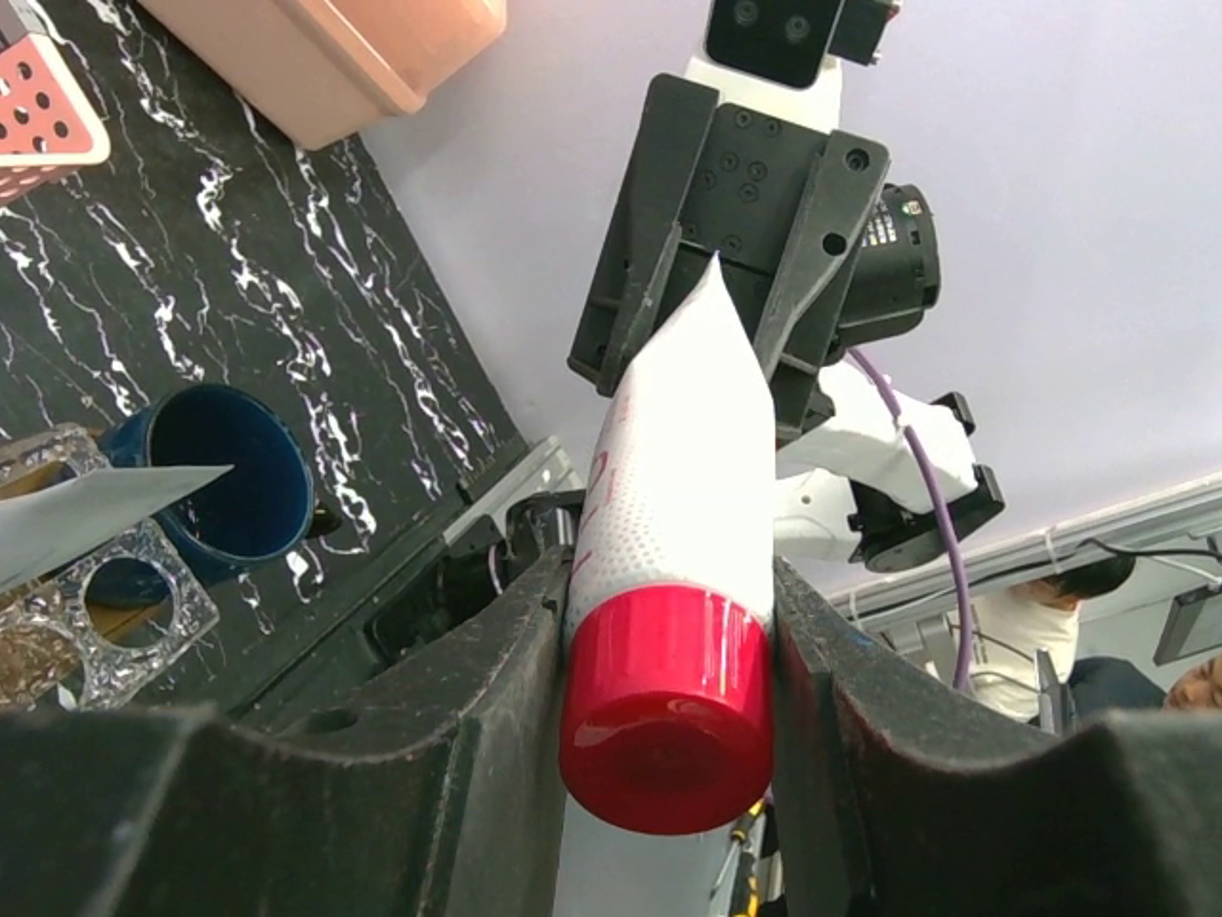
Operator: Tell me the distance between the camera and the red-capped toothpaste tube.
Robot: 110mm
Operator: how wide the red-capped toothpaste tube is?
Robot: 30mm
